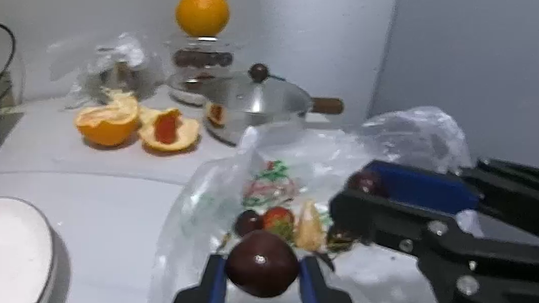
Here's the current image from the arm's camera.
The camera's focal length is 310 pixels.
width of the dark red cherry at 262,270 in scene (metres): 0.026
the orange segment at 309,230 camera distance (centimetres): 28.4
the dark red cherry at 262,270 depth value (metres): 0.111
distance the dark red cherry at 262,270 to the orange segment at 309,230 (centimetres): 17.9
